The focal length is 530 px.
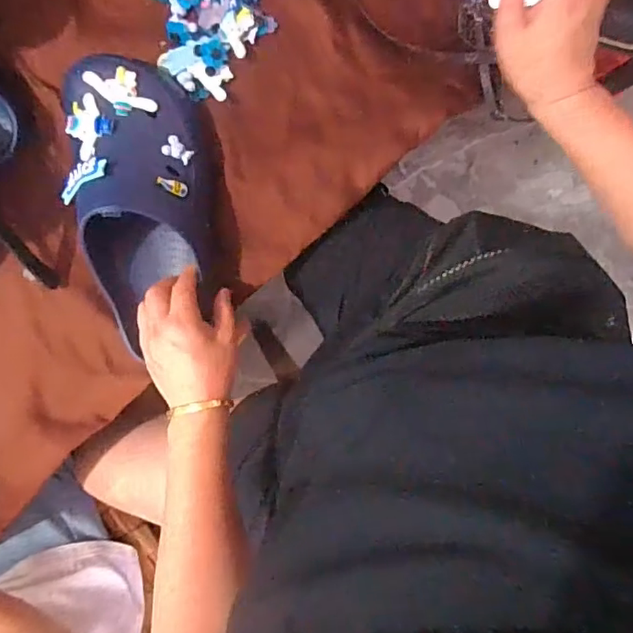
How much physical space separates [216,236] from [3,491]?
13.66 inches

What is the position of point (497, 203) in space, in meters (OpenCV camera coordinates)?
(0.391, -0.245, 1.126)

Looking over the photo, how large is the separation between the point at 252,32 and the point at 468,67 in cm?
21.0

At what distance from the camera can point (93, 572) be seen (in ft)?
2.367

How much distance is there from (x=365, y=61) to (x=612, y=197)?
25.8 cm

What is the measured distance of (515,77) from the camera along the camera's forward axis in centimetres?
39.9

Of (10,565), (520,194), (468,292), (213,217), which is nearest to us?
(468,292)

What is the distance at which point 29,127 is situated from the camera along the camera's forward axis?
52.3 cm

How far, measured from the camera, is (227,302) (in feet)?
1.634

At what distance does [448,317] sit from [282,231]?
0.193m

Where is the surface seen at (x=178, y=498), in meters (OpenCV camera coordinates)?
(-0.109, 0.142, 0.436)

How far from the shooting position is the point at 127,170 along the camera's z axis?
17.75 inches

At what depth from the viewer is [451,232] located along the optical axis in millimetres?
499

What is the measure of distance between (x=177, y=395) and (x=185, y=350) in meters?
0.042

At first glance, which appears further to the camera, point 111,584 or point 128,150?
point 111,584

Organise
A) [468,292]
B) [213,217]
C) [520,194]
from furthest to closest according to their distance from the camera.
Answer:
[520,194] → [213,217] → [468,292]

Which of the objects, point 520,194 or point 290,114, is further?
point 520,194

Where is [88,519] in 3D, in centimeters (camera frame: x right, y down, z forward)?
(-30.8, 27.3, 75.2)

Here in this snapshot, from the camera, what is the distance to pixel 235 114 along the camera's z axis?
0.513 metres

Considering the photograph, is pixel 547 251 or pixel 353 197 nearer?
pixel 547 251

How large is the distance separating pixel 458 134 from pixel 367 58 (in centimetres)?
68.7

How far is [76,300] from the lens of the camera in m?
0.544

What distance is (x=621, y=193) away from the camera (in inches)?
14.85
